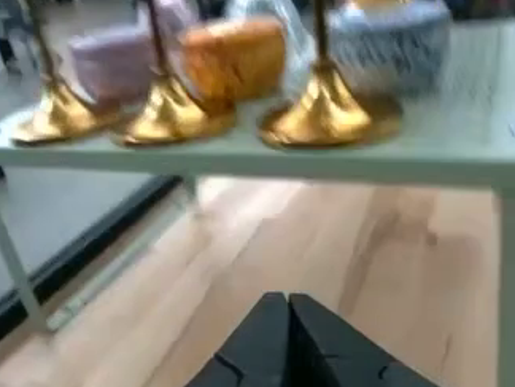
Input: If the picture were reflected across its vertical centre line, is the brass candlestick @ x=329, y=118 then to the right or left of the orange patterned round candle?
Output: Left.
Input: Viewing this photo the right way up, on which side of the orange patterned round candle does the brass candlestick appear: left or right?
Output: Right.
